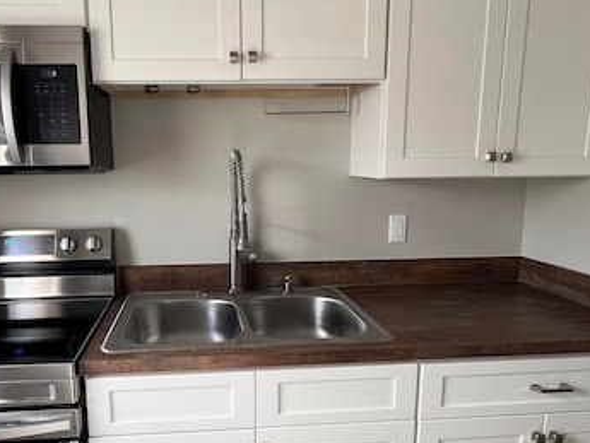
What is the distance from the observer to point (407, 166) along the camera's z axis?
1640 millimetres

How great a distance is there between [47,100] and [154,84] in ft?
1.14

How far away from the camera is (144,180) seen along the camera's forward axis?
5.70 ft

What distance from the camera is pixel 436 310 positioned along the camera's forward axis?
1699 mm

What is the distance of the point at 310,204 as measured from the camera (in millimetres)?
1919

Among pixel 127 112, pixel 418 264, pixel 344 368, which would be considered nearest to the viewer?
pixel 344 368

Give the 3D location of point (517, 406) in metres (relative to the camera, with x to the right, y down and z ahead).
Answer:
(0.65, 0.56, 1.46)

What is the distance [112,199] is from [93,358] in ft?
2.51

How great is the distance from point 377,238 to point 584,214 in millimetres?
741

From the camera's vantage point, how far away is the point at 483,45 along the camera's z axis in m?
1.63

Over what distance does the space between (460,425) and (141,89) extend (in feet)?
5.13

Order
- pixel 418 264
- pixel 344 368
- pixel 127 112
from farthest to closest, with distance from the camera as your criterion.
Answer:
pixel 418 264
pixel 127 112
pixel 344 368

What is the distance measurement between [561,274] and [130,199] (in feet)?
5.74

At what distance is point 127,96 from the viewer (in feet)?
5.48

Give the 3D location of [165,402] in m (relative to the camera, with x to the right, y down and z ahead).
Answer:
(-0.38, 0.52, 1.21)

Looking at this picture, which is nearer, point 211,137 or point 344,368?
point 344,368

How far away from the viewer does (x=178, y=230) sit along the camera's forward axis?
5.88 ft

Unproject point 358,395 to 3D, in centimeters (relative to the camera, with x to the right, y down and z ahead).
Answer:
(17, 52, 134)

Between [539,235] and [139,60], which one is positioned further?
[539,235]

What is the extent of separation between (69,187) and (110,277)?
40 centimetres

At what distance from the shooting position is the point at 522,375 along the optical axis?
4.77 ft

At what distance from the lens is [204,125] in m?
1.76

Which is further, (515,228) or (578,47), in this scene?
(515,228)
